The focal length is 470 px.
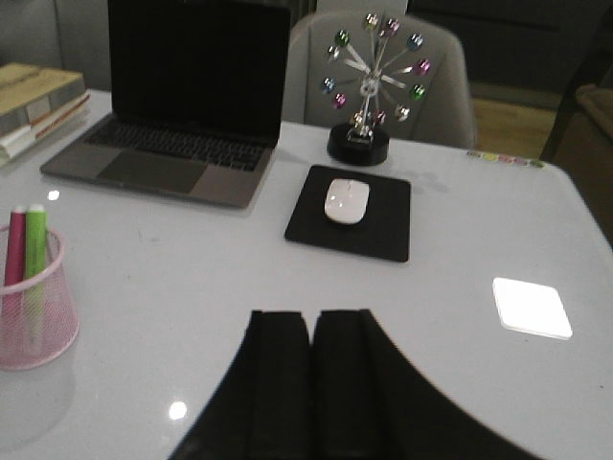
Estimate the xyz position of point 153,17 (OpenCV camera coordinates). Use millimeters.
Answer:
(-240, -323, 763)

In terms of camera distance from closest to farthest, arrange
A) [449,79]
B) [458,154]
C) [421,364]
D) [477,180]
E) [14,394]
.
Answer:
1. [14,394]
2. [421,364]
3. [477,180]
4. [458,154]
5. [449,79]

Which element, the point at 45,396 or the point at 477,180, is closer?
the point at 45,396

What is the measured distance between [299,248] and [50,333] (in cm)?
29.0

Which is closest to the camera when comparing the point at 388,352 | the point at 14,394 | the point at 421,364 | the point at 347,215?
the point at 388,352

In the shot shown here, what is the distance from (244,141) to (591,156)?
3.689ft

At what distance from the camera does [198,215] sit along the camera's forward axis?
2.100 feet

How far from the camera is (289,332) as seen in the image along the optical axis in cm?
10.5

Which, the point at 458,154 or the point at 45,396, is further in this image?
the point at 458,154

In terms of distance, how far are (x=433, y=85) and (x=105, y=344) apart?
794 millimetres

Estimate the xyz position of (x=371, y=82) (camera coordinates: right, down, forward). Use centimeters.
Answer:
(10.6, -21.3, 74.2)

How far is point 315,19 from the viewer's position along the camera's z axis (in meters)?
1.03

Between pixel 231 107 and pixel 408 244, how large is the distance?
1.281 feet

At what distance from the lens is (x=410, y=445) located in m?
0.07

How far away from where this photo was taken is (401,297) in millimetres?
547

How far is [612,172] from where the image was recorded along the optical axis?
4.227 ft

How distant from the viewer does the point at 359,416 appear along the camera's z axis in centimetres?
8.0

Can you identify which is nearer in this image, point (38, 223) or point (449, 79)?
point (38, 223)

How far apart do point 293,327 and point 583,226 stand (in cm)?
73.1

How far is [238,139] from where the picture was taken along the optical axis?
80.7 centimetres

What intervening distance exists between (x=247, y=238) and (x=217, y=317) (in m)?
0.14

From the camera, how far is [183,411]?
407 mm

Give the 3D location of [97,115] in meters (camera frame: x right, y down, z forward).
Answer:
(-0.368, -0.185, 0.848)
